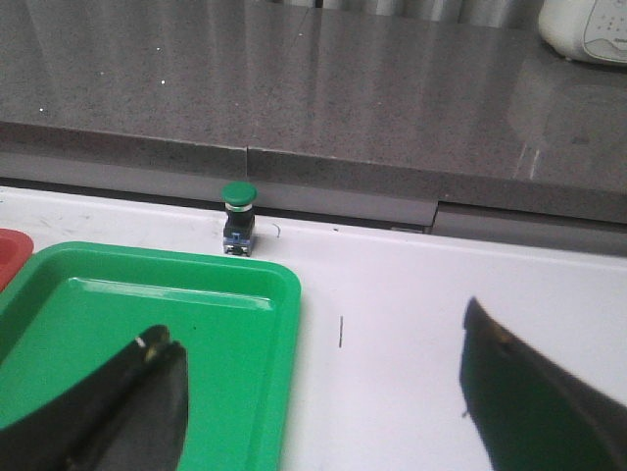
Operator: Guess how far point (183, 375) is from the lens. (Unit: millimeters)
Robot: Close to 116mm.
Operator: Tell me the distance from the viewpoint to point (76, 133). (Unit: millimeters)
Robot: About 546mm from the camera.
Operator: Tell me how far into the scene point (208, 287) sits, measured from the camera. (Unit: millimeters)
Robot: 484mm.
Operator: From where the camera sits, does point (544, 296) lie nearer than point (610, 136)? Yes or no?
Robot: yes
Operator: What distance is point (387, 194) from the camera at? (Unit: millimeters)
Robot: Around 557mm.
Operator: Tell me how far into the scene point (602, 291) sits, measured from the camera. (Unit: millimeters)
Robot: Approximately 531mm.
